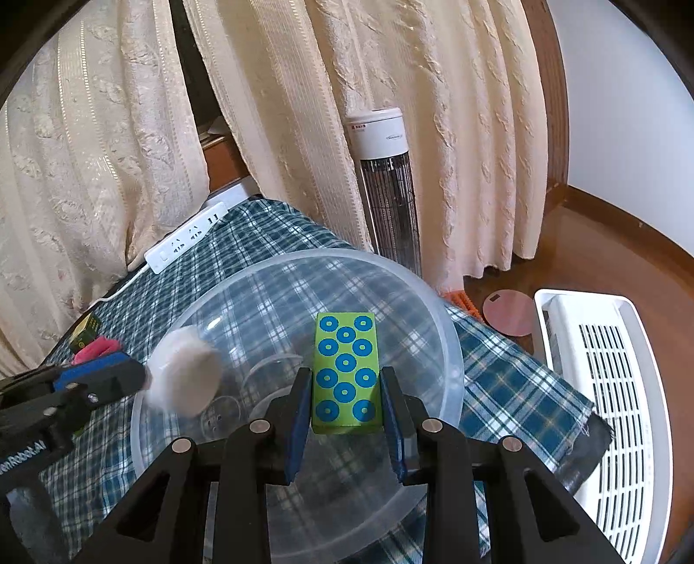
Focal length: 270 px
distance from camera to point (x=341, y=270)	232 millimeters
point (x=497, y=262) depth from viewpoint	1133 millimeters
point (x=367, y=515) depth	91 millimeters
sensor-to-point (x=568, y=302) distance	289 millimeters
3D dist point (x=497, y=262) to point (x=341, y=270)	1156 millimeters
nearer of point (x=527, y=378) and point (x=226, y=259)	point (x=527, y=378)
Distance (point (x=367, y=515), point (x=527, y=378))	113 millimeters
